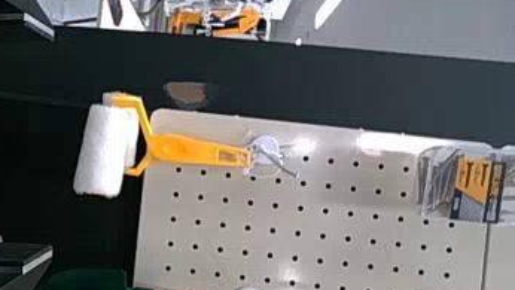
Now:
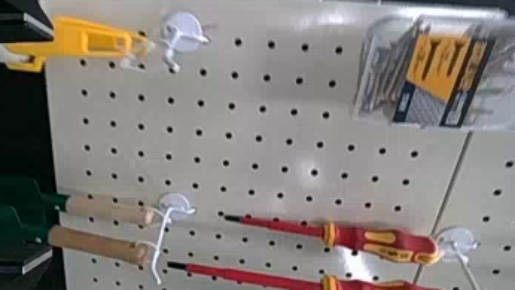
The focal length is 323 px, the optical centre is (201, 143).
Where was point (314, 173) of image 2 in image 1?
[370, 267]
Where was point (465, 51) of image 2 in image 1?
[489, 169]
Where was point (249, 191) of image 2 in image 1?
[315, 284]
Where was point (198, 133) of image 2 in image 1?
[272, 231]
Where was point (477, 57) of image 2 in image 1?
[497, 174]
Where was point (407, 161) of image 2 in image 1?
[444, 256]
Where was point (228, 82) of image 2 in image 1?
[298, 189]
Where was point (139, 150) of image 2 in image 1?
[218, 246]
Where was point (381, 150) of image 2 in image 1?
[423, 247]
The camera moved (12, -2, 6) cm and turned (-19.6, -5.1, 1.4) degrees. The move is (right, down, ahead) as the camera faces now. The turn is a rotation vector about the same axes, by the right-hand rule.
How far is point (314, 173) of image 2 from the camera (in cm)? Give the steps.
In image 1: (370, 267)
Lens distortion: small
Corrected for the turn = (370, 267) rotated by (19.6, 5.1, -1.4) degrees = (397, 150)
Parallax in x = 397 - 314 = 83 px
Pixels from centre = 397 - 201 = 196 px
Depth = (focal length * move right - pixels from centre * move ahead) / parallax = (323 * 12 - 196 * 6) / 83 = (3876 - 1176) / 83 = 2700 / 83 = 32.5 cm
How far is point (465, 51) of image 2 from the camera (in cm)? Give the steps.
In image 1: (489, 169)
Lens distortion: small
Corrected for the turn = (489, 169) rotated by (19.6, 5.1, -1.4) degrees = (557, 45)
Parallax in x = 557 - 465 = 92 px
Pixels from centre = 557 - 201 = 356 px
Depth = (focal length * move right - pixels from centre * move ahead) / parallax = (323 * 12 - 356 * 6) / 92 = (3876 - 2136) / 92 = 1740 / 92 = 18.9 cm
